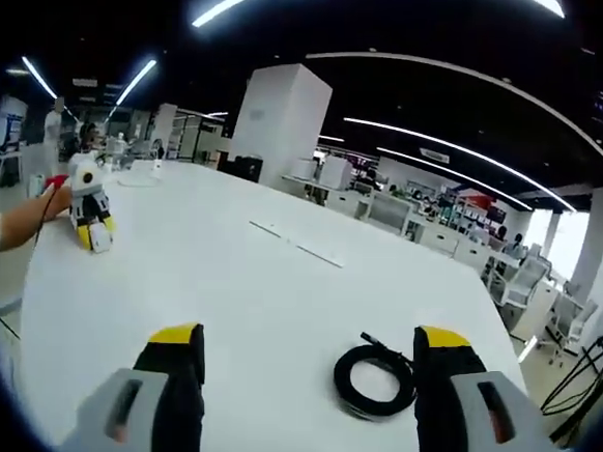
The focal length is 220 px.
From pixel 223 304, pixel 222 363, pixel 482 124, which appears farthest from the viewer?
pixel 482 124

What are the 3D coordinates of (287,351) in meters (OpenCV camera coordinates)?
(-0.016, 0.133, 0.204)

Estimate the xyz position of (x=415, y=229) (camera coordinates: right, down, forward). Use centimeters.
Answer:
(127.3, 3.1, 221.0)

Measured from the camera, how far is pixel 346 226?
87.3 centimetres

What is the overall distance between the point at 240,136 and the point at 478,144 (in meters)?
4.81

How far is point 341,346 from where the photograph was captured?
0.752 ft

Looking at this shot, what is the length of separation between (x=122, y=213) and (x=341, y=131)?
222.04 inches

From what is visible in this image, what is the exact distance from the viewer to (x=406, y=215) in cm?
195.2

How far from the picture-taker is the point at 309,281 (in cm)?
37.0

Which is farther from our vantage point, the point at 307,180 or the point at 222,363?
the point at 307,180

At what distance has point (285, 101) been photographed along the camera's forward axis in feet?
9.60

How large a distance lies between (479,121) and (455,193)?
2.77m

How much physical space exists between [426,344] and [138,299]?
0.29 meters

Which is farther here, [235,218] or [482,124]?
[482,124]

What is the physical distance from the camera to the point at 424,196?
16.859ft

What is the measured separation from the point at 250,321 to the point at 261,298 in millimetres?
55

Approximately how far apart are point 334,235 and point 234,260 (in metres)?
0.39

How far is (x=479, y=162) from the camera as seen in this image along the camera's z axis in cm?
417.0

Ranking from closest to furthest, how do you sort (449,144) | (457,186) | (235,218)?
1. (235,218)
2. (449,144)
3. (457,186)

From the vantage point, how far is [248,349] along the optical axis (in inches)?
7.60

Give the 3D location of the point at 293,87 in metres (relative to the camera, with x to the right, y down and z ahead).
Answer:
(-0.134, -2.112, 2.863)

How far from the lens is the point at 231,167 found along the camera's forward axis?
3218 millimetres

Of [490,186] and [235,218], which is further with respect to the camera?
[490,186]
